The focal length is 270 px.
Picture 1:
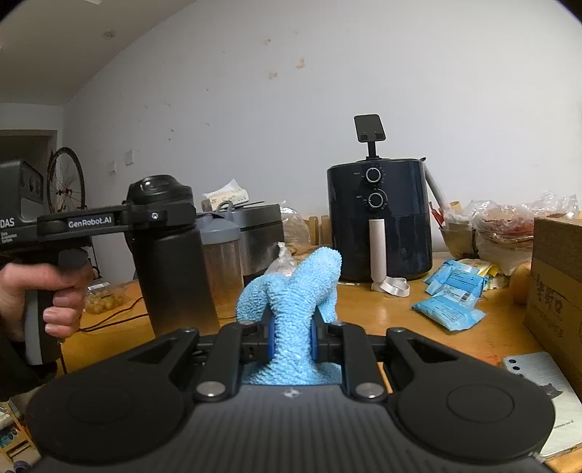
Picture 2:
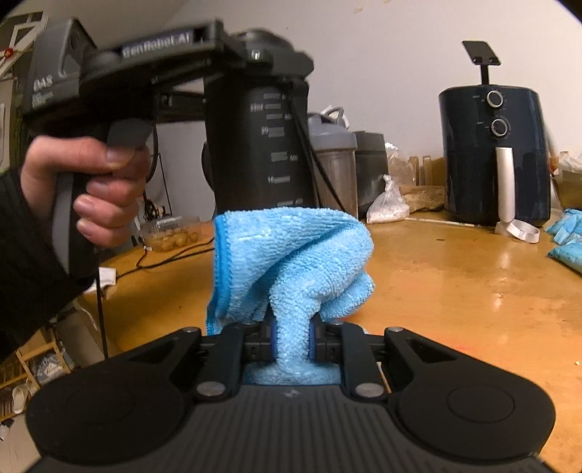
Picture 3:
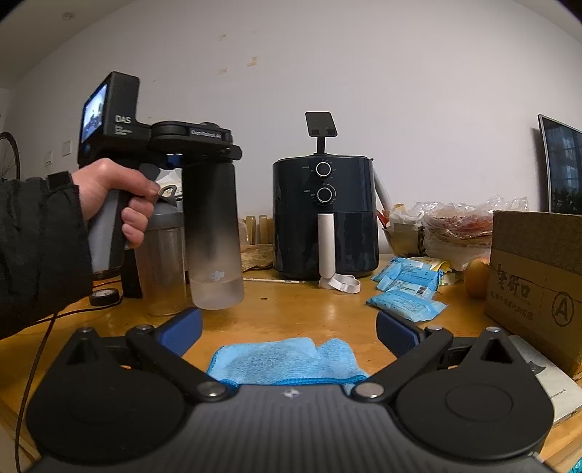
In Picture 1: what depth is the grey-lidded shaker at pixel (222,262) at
Approx. 0.457m
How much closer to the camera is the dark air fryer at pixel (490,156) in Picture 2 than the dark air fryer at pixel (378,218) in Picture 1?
0.192m
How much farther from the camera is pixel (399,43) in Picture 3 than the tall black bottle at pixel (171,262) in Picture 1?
0.648m
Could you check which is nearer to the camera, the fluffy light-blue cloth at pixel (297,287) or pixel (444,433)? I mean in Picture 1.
Pixel (444,433)
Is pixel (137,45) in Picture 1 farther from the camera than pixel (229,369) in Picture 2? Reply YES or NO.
YES
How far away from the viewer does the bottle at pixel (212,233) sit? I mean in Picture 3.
Approx. 0.320m
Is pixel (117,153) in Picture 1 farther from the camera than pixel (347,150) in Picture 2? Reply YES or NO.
YES
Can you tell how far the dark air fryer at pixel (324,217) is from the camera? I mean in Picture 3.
Approx. 0.543m
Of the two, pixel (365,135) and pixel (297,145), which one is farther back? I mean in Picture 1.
Pixel (297,145)
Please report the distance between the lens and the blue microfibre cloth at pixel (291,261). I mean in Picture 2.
Approx. 0.114m
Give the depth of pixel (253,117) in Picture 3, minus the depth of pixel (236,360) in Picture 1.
0.943m
